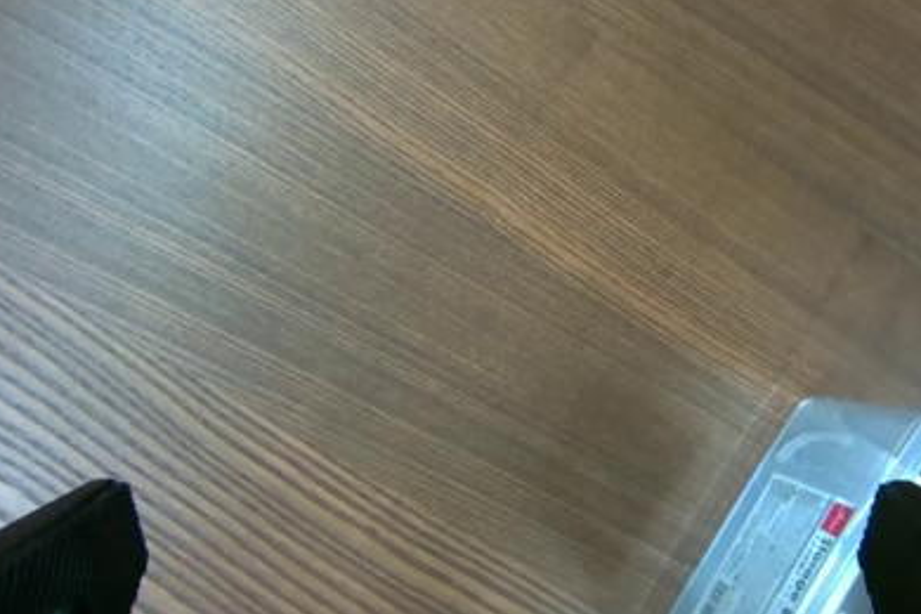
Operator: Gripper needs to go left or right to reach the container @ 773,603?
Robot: right
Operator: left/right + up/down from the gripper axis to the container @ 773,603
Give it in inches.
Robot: 3.8 in right, 6.5 in down
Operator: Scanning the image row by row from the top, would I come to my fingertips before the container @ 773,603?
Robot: yes
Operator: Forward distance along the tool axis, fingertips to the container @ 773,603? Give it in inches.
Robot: 4.7 in
